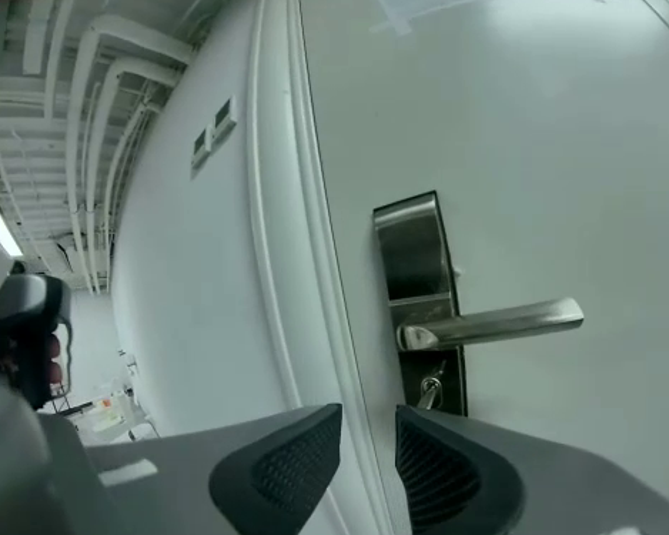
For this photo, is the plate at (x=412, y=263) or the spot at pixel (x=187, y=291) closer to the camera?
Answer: plate at (x=412, y=263)
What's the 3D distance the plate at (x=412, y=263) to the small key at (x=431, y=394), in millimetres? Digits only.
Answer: 140
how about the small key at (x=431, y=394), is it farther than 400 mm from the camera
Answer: No.
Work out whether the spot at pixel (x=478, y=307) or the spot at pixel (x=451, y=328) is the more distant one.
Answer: spot at pixel (x=478, y=307)
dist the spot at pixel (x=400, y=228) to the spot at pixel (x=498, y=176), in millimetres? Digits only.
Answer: 109
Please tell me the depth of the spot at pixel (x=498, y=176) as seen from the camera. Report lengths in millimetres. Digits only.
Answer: 163
